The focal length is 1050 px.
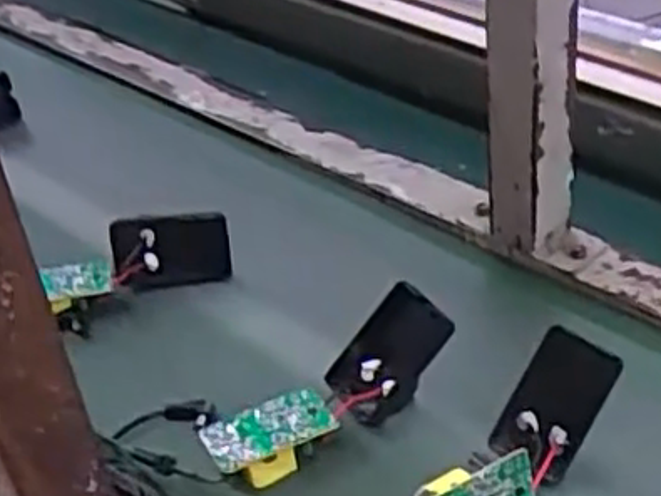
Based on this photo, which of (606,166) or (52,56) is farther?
(52,56)

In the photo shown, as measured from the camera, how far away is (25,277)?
0.424 meters

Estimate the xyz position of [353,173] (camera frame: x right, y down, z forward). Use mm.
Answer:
(20, -57, 816)

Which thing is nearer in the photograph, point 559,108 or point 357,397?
point 357,397

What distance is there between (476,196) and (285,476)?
0.960 ft

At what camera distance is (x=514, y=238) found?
68.6cm

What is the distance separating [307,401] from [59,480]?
138 mm

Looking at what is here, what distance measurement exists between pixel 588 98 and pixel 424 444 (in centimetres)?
32.4

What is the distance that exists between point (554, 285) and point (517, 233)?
45 mm

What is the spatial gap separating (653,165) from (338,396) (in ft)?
1.087

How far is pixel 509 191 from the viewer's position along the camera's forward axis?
680 millimetres

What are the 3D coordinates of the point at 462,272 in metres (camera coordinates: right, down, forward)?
(0.087, 0.016, 0.686)

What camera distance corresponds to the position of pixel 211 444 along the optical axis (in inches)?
21.41

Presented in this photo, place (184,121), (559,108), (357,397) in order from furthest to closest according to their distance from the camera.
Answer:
(184,121) > (559,108) > (357,397)

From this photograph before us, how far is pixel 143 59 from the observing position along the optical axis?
100.8 centimetres

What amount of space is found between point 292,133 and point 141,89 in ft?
0.643

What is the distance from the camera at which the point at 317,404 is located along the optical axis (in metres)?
0.557

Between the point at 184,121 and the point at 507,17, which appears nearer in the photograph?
the point at 507,17

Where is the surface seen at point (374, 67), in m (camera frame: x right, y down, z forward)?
(0.043, -0.169, 1.005)

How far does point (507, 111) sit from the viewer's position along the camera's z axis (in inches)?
25.84

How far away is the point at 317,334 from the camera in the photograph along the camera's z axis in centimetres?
65.9

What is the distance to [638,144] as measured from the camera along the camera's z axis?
75.6 centimetres

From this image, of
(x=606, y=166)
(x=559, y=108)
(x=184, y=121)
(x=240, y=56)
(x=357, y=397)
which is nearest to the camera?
(x=357, y=397)
